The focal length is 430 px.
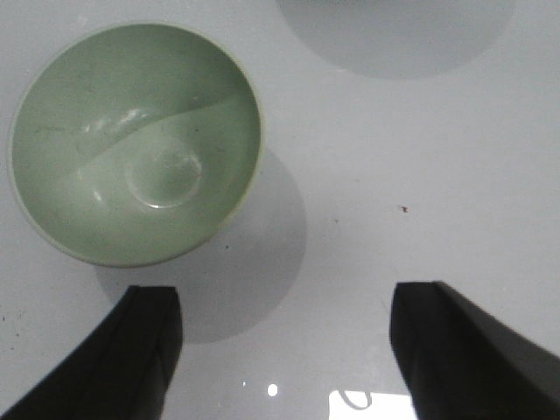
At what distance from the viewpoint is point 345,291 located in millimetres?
262

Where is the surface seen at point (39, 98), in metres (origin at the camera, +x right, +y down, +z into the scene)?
(-0.135, -0.058, 0.247)

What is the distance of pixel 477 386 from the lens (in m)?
0.079

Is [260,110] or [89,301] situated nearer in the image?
[260,110]

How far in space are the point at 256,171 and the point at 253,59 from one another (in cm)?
11.2

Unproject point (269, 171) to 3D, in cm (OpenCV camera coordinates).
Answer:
(-0.5, -1.9, 28.1)

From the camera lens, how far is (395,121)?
0.286 metres

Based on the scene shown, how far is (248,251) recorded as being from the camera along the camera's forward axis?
269 millimetres

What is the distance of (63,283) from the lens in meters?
0.269

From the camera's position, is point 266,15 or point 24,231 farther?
point 266,15

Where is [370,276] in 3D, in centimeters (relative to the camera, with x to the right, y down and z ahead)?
(5.7, 4.6, 26.3)

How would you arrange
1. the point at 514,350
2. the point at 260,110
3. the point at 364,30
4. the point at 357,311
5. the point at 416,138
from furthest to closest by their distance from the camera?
1. the point at 364,30
2. the point at 416,138
3. the point at 357,311
4. the point at 260,110
5. the point at 514,350

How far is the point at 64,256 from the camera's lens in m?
0.274

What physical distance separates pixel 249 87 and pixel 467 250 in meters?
0.163

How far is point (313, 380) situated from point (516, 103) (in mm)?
220

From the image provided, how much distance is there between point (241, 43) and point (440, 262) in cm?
19.8

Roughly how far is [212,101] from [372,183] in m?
0.116

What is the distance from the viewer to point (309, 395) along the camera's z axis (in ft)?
0.819

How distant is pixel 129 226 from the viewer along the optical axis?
0.275 m

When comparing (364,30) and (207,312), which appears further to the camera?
(364,30)

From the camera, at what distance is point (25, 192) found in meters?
0.228

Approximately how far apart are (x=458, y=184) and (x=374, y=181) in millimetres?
52

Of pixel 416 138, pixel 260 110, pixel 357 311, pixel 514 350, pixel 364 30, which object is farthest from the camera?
pixel 364 30
